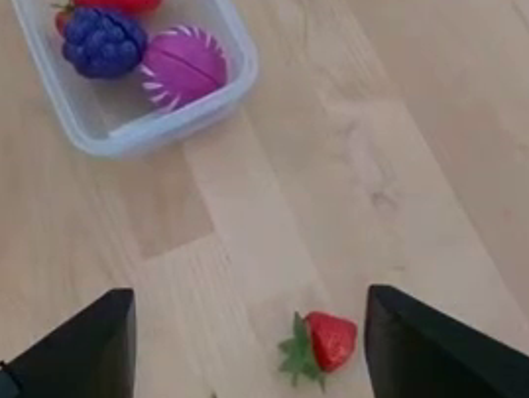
**Which way should the magenta ball slide to reach the farther side edge of the photo, left or right?**
Right

**Does a push to the right in the image carry the magenta ball toward or away from the strawberry seen at (317, 349)?**
Toward

